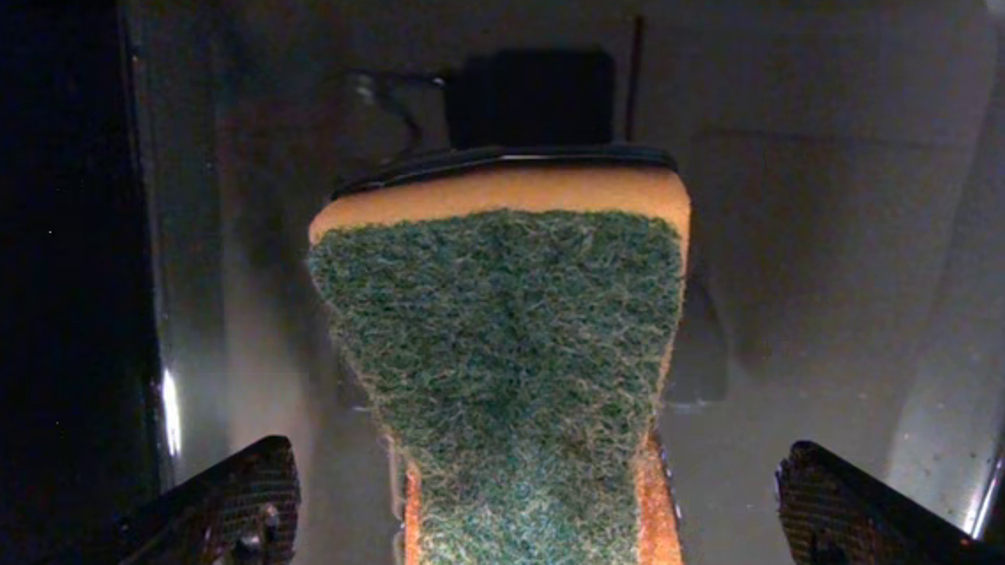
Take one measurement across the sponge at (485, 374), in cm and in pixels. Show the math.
Physical size ≈ 4.1 cm
Edge pixels: (358, 373), (664, 376)
Apparent size = sqrt((664 - 358)^2 + (376 - 373)^2) = 306 px
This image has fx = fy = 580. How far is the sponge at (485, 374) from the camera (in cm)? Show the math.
Distance = focal length * physical size / apparent size = 580 * 4.1 / 306 = 7.8 cm
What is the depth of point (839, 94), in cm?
9.7
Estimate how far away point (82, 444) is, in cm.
8.9
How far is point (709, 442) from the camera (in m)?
0.115
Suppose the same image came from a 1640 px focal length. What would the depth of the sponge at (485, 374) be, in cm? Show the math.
Distance = focal length * physical size / apparent size = 1640 * 4.1 / 306 = 22.0 cm
